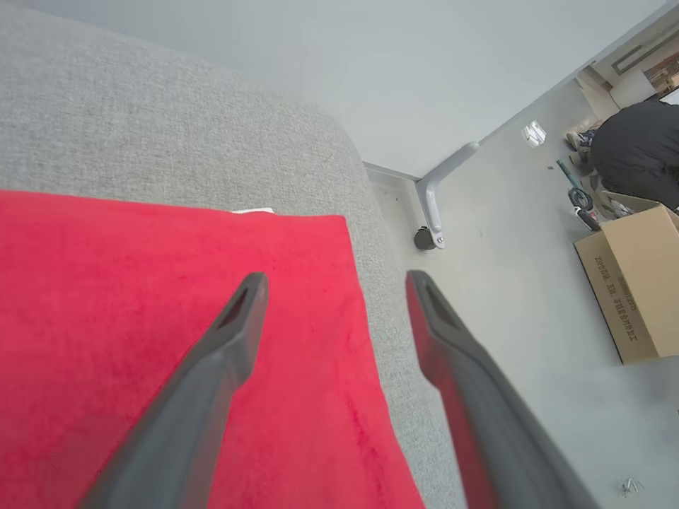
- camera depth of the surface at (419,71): 66 cm
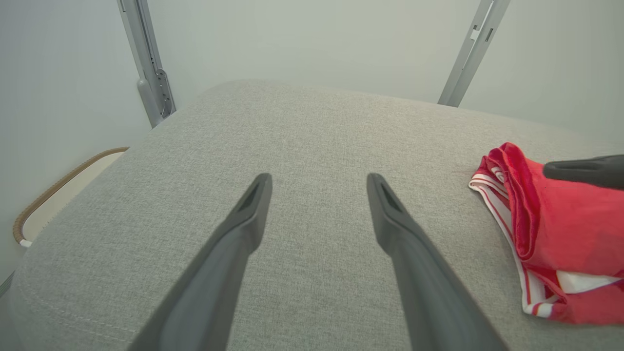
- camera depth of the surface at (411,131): 36 cm
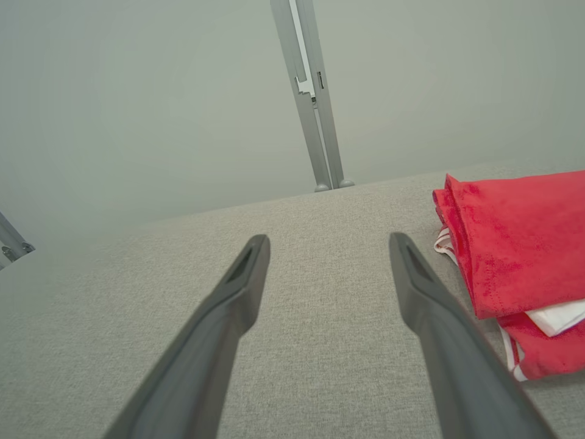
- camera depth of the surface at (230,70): 66 cm
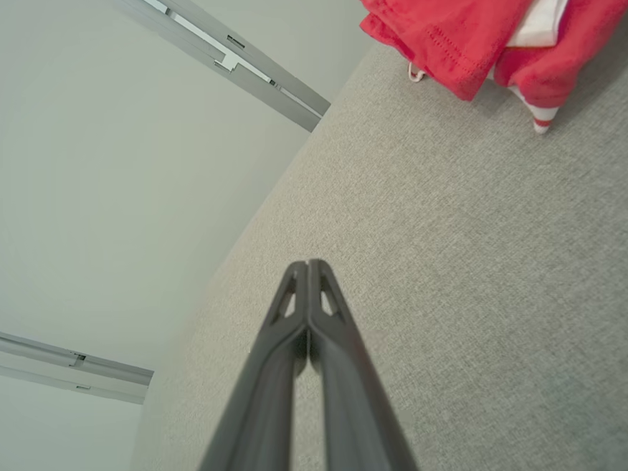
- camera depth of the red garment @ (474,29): 19 cm
